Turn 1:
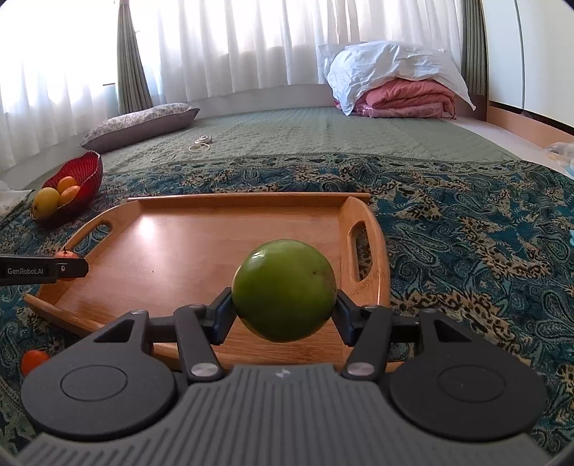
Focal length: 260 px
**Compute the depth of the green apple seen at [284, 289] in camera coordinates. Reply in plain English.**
The depth is 0.110 m.

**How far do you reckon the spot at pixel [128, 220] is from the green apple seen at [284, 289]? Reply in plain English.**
Just about 0.342 m.

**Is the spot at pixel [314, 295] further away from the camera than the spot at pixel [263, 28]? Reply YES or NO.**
NO

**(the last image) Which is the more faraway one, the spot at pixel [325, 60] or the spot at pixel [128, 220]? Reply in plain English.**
The spot at pixel [325, 60] sits farther back.

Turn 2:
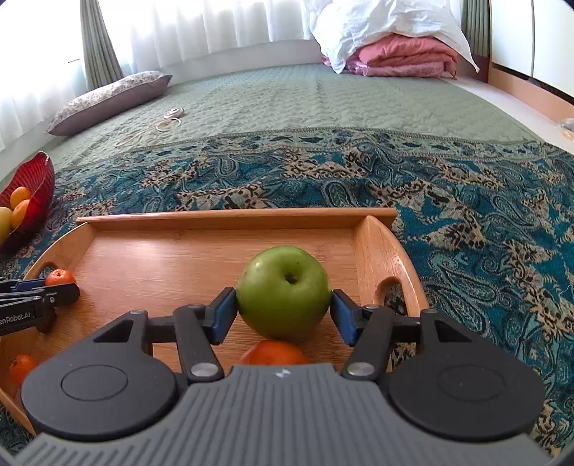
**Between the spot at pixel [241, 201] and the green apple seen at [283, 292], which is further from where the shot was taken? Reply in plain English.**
The spot at pixel [241, 201] is more distant.

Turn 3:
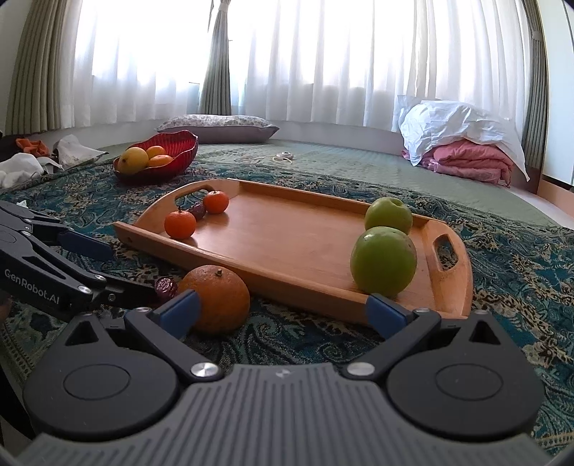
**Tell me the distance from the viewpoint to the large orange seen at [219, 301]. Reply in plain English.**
Maybe 0.160 m.

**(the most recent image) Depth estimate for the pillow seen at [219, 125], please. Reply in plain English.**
Roughly 1.347 m.

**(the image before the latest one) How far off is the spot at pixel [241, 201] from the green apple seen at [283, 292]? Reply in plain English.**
I get 0.192 m.

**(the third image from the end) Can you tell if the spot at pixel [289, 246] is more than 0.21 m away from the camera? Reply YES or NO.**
NO

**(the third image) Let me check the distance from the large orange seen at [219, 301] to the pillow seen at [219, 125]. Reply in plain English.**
I get 1.364 m.

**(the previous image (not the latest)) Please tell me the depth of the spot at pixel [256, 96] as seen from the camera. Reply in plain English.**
Close to 0.729 m.

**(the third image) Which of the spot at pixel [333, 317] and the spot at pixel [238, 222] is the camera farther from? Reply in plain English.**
That would be the spot at pixel [238, 222].

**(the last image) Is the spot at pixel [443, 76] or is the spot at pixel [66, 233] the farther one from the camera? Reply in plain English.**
The farther one is the spot at pixel [443, 76].

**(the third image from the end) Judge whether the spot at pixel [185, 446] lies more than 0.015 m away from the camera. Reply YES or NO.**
YES

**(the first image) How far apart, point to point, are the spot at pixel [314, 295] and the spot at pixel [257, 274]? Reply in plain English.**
Approximately 0.026 m.

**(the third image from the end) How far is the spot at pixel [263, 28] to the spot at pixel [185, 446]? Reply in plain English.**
Somewhere around 1.756 m.

